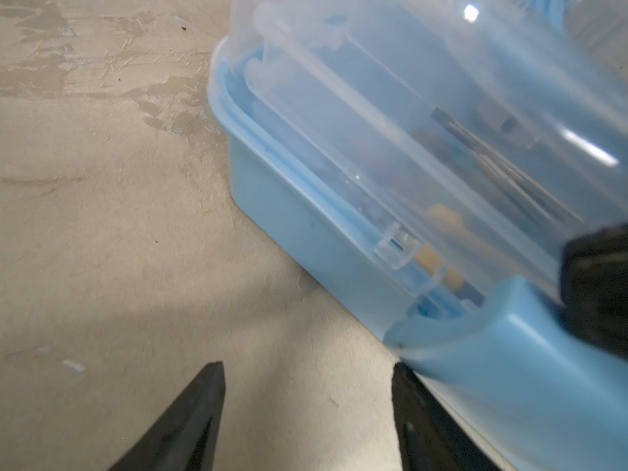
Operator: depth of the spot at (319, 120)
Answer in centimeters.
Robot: That's 8.6cm.
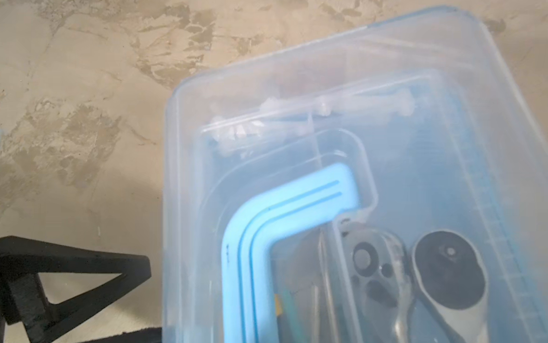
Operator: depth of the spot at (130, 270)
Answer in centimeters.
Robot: That's 19.5cm.
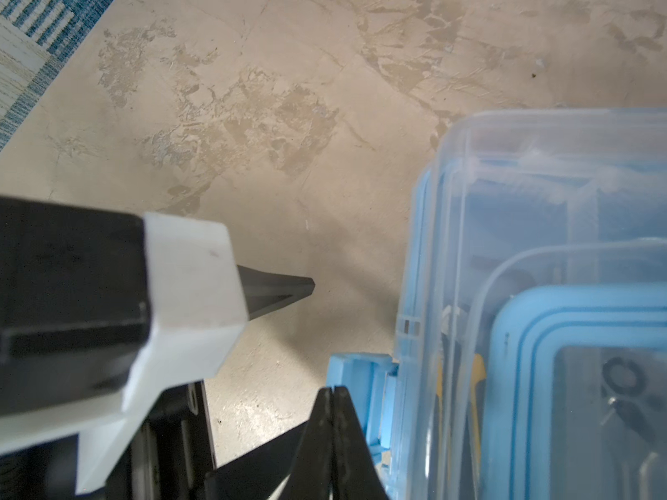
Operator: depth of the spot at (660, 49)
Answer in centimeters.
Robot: That's 21.8cm.
